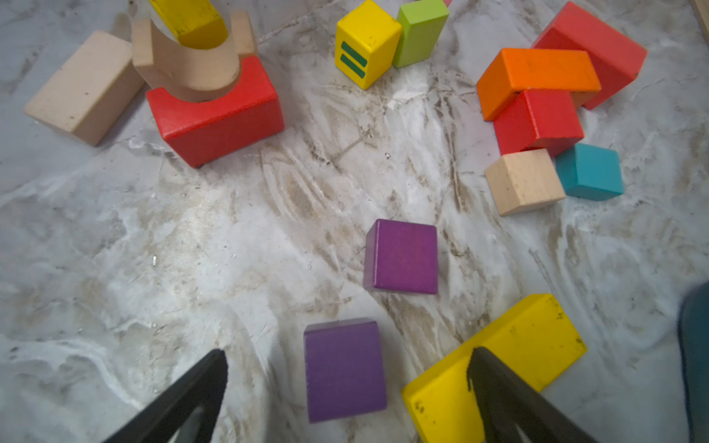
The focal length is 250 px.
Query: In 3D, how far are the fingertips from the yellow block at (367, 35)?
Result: 15.7 cm
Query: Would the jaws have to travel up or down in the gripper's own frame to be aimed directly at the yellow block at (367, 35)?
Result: up
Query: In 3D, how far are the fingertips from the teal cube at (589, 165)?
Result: 17.7 cm
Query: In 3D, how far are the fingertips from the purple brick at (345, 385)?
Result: 0.8 cm
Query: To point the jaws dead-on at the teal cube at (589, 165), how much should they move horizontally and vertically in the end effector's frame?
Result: right: 14.6 cm, up: 4.8 cm
